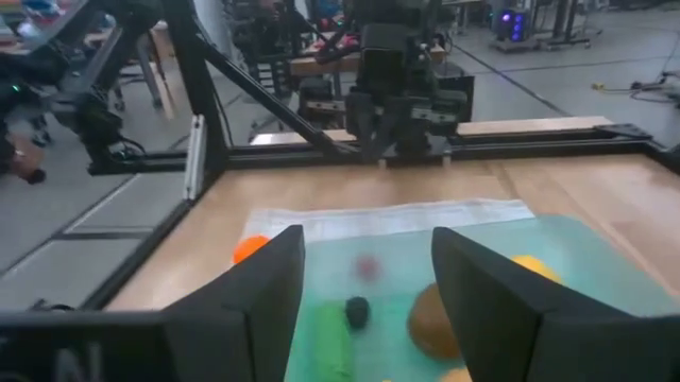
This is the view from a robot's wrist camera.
Euclidean distance the surface at (123, 36) to the surface at (77, 176) - 2970 millimetres.
the surface at (543, 87) rearward offset from the surface at (448, 220) - 3235 millimetres.
range to the surface at (292, 209) - 508 millimetres.
line length the surface at (448, 220) to the surface at (259, 150) - 392 millimetres.
true distance the surface at (543, 87) to the surface at (147, 195) - 3959 millimetres.
the surface at (259, 150) z-depth - 671 millimetres.
